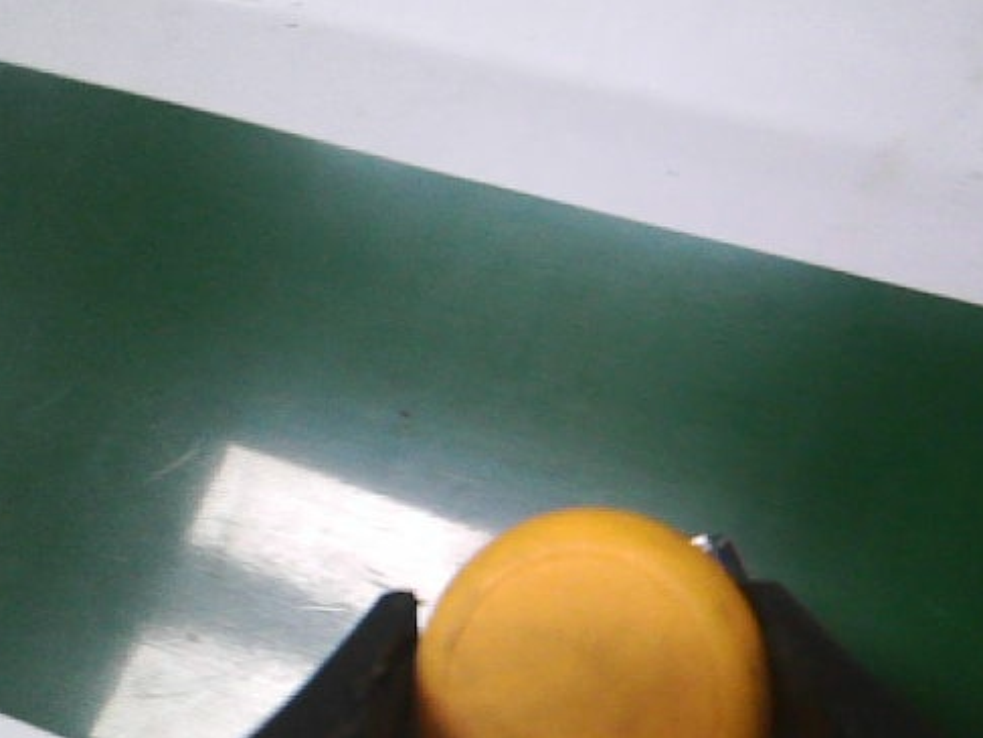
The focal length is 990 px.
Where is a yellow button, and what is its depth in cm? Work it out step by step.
Pixel: (593, 704)
Edges: (419, 701), (767, 701)
Span in pixels = 767 - 419 = 348 px
Real span ≈ 3.4 cm
Depth = focal length * real span / span in pixels = 990 * 3.4 / 348 = 9.7 cm
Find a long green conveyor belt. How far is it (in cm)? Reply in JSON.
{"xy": [174, 290], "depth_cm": 24.4}
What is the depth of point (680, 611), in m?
0.099
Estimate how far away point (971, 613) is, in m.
0.204
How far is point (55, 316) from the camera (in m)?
0.246
